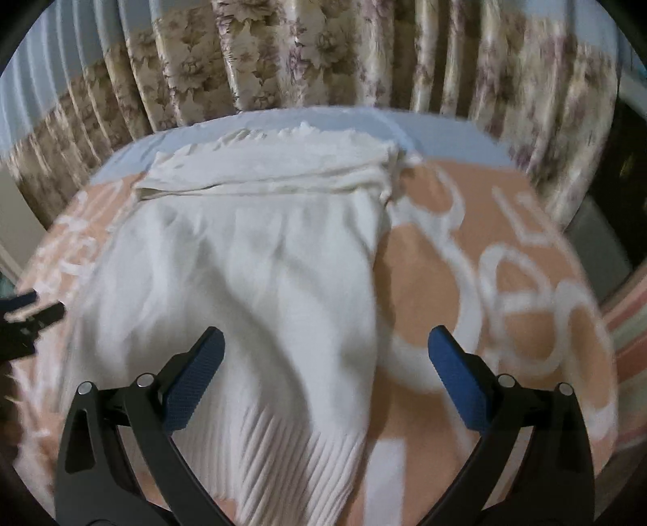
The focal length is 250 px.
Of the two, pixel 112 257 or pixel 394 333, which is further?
pixel 112 257

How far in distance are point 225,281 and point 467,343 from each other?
0.717 feet

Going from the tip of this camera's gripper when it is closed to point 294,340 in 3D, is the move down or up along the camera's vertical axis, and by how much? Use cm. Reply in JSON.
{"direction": "down", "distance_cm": 2.4}

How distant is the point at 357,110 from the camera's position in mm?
492

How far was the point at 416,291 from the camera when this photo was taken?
0.207 meters

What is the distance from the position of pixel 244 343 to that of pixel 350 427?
0.096 m

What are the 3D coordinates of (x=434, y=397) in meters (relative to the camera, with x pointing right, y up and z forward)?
(0.080, -0.100, 0.148)

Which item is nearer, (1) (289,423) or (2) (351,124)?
(1) (289,423)

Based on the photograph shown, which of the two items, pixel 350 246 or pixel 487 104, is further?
pixel 487 104

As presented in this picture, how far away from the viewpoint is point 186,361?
0.074 m

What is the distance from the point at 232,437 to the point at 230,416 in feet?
0.052

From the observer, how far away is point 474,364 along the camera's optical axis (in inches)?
2.78

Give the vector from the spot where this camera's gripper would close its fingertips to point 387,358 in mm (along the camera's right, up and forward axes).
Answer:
(46, -38, 43)

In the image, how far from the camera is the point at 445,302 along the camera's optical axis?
0.646 ft

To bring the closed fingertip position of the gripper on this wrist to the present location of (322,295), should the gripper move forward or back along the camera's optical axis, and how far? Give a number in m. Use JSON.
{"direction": "forward", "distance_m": 0.064}

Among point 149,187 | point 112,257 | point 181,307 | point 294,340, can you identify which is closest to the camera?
point 294,340

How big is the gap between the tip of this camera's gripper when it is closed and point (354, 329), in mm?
48

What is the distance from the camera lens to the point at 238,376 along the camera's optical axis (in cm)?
15.1

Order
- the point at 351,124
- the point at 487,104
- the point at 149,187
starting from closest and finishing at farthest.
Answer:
the point at 149,187, the point at 351,124, the point at 487,104

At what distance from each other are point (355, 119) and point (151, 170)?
1.380 ft

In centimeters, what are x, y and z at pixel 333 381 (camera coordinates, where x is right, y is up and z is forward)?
(0.6, -8.1, 15.1)

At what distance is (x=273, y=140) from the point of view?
1.325 ft

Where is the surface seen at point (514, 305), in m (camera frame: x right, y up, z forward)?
(0.183, -0.045, 0.186)

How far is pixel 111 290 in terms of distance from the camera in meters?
0.213

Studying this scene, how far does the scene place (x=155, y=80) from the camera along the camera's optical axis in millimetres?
570

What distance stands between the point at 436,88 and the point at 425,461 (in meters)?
0.807

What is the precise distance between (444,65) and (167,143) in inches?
30.72
